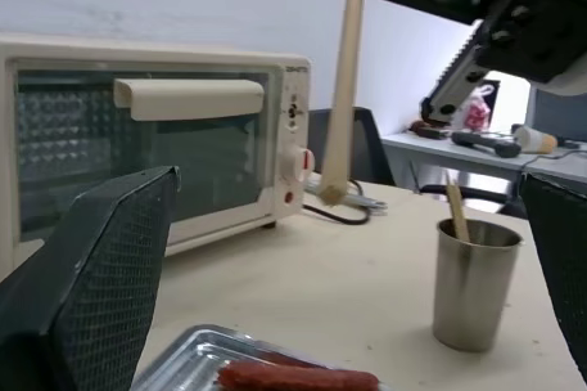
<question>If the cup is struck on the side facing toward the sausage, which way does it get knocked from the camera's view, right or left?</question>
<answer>right</answer>
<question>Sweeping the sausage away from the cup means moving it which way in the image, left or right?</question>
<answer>left</answer>
